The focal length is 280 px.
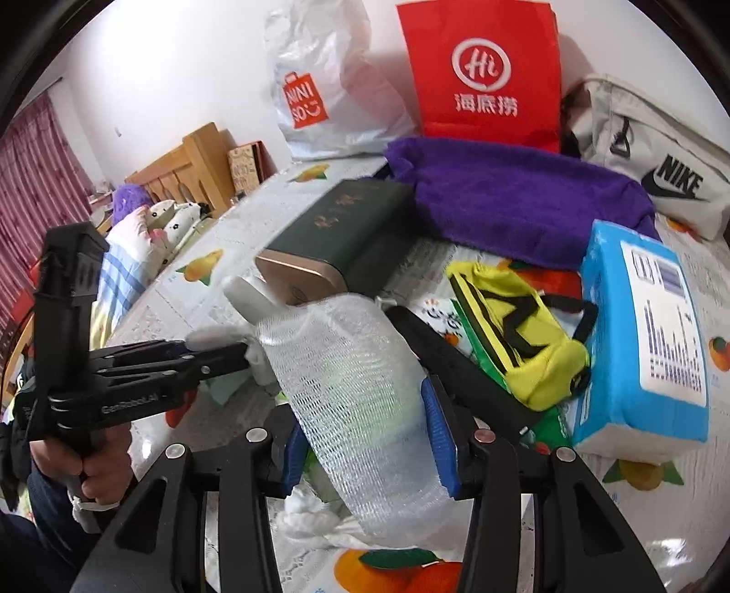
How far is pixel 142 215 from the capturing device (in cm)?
85.0

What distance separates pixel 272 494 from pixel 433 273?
207mm

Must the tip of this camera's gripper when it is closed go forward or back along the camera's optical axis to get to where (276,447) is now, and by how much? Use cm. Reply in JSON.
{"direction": "back", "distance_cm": 5.7}

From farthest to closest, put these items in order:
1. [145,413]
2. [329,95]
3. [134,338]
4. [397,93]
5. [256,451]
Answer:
1. [397,93]
2. [329,95]
3. [134,338]
4. [145,413]
5. [256,451]

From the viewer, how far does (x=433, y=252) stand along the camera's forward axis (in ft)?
0.81

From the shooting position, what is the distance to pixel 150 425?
18.4cm

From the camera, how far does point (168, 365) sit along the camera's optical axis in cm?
12.8

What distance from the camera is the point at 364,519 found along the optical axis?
8.2 centimetres

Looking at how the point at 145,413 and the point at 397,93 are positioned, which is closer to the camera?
the point at 145,413

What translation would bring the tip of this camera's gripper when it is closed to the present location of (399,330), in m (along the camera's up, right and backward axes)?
(0.023, 0.018, -0.064)

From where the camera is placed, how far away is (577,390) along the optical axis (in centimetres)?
12.7

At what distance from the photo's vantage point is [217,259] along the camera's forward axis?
0.33 metres

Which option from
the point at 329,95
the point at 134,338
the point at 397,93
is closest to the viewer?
the point at 134,338

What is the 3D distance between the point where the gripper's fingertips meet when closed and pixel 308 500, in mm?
86

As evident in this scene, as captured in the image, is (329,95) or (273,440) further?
(329,95)

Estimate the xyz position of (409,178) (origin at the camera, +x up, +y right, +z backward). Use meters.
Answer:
(0.159, 0.047, -0.310)

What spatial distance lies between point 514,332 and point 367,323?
0.08 meters

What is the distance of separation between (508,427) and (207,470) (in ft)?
0.40

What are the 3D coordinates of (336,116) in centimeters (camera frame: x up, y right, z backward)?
(30.4, -5.4, -36.3)

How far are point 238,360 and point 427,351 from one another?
0.402ft

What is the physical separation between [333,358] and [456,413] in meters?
0.05

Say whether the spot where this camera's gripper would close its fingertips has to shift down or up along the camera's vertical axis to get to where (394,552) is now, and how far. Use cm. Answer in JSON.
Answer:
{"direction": "down", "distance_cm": 9.5}

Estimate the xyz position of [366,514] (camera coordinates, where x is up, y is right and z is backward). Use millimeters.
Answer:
(-74, -2, -82)

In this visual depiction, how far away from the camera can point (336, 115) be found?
361mm

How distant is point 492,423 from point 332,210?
0.18 meters

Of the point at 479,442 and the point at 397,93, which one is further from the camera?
the point at 397,93

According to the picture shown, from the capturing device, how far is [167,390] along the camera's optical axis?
0.11m
